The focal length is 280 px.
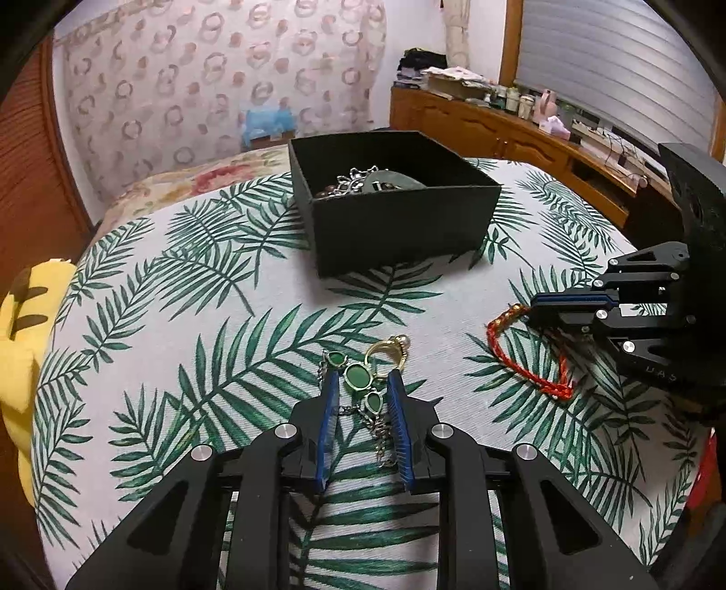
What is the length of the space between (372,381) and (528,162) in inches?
57.62

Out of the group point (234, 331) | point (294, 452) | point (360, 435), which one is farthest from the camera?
point (234, 331)

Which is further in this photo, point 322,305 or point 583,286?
point 583,286

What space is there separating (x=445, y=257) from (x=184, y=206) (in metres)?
0.267

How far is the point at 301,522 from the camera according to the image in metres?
0.088

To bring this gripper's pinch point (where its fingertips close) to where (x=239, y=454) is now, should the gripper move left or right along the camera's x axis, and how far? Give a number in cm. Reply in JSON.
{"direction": "left", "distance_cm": 3.7}

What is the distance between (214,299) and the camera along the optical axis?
163 mm

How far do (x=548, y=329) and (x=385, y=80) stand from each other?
2.350 metres

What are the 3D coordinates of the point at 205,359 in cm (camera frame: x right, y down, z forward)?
(-8.7, 2.8, 13.5)

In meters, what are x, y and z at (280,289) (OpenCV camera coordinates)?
(-0.052, -0.012, 0.170)

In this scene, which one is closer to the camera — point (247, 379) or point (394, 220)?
point (247, 379)

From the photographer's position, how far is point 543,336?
0.151m

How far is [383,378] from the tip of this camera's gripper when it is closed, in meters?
0.011

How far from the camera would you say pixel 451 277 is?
7.15 inches

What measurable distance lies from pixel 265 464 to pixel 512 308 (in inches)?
6.23

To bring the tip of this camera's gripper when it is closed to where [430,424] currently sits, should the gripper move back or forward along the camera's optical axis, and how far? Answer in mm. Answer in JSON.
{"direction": "back", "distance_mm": 46}

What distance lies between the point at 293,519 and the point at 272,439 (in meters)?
0.051

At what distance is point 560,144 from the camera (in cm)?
86.5

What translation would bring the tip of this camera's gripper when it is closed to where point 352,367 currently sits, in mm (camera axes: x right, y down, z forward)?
(-5, -6, 2)

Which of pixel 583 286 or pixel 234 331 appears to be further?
pixel 583 286

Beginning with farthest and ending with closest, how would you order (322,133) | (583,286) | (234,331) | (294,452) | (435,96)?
(322,133)
(435,96)
(583,286)
(234,331)
(294,452)

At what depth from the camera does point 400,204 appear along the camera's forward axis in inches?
5.86

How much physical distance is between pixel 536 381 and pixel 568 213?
0.271m

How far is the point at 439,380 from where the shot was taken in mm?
134

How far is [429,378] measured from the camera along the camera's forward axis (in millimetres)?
134

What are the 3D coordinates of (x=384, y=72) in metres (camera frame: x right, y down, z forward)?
(0.166, -1.839, 1.587)

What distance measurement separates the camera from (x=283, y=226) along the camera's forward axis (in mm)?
213
